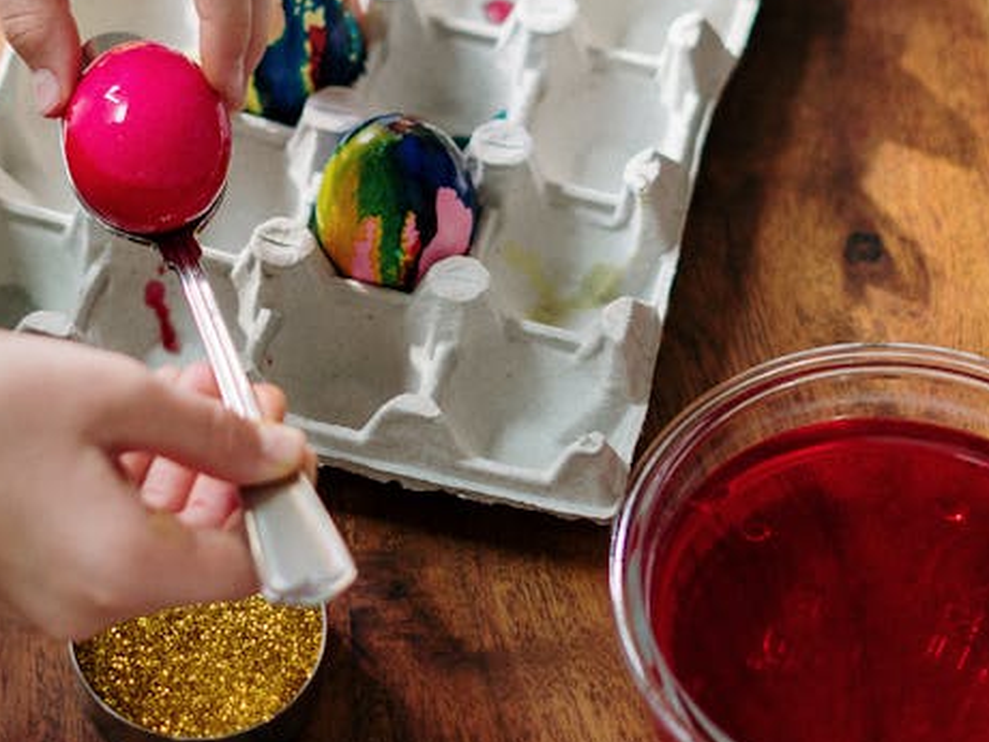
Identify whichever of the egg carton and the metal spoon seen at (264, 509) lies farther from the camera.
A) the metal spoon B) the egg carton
B) the egg carton
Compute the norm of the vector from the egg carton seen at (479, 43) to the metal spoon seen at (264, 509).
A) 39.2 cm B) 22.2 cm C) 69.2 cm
B) 22.2 cm
